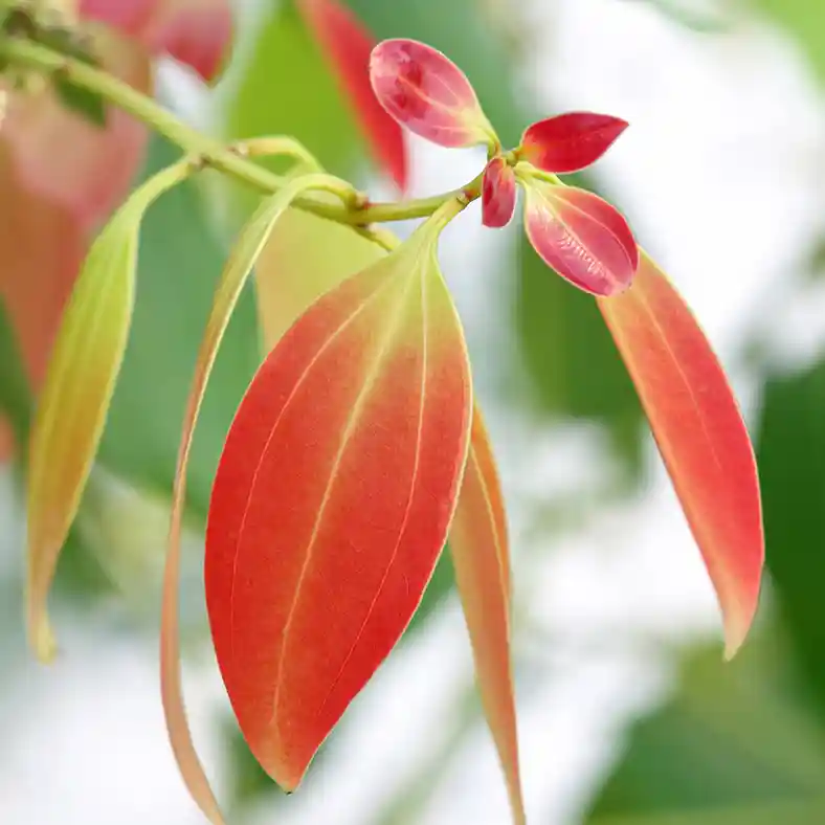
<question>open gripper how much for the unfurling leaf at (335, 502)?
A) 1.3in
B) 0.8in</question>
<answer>A</answer>
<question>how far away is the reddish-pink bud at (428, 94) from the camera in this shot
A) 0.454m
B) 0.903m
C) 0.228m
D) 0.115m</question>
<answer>C</answer>
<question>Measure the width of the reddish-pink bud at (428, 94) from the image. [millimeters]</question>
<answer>12mm</answer>
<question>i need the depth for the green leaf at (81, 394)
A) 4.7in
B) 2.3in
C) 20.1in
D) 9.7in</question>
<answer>D</answer>
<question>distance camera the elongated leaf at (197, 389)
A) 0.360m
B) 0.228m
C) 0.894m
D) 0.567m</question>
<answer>B</answer>
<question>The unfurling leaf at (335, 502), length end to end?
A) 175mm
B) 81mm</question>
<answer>B</answer>
